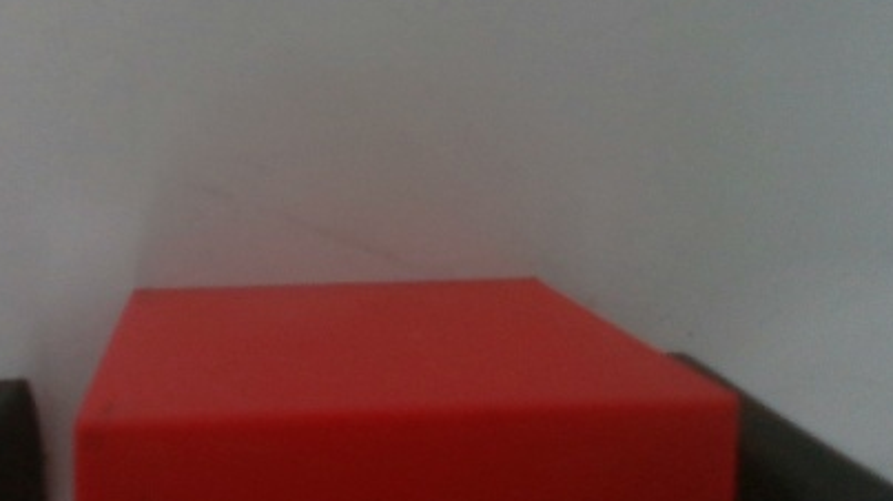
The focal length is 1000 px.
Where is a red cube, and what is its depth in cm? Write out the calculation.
Position in the image: (402, 433)
Edges: (78, 433), (734, 433)
Apparent size = 734 - 78 = 656 px
Physical size ≈ 5.7 cm
Depth = focal length · physical size / apparent size = 1000 · 5.7 / 656 = 8.7 cm
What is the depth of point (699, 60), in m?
0.128
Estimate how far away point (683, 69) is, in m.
0.127
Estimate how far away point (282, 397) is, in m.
0.086
